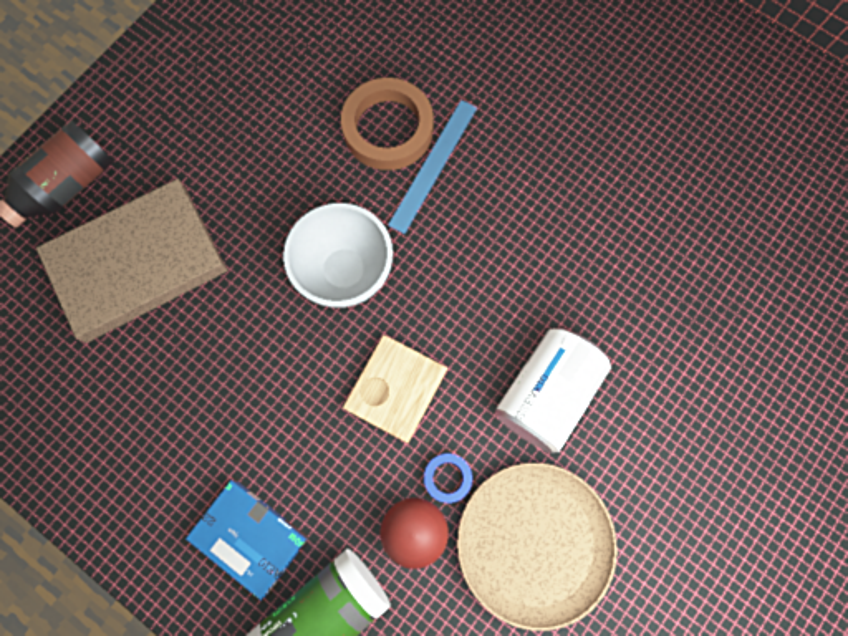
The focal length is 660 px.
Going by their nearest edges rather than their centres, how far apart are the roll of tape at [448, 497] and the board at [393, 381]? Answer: 3.1cm
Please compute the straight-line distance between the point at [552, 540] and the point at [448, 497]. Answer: 11.7cm
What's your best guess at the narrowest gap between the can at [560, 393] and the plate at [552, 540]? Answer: 1.3cm
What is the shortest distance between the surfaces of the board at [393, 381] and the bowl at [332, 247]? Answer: 4.4cm
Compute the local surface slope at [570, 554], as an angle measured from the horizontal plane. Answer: 0°
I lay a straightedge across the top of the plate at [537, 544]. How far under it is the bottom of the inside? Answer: 1.9cm
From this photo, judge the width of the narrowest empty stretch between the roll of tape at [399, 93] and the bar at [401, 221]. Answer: 0.7cm
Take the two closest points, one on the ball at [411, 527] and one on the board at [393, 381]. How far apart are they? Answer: 5.7cm
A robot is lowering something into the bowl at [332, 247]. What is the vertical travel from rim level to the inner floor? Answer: 4.9cm
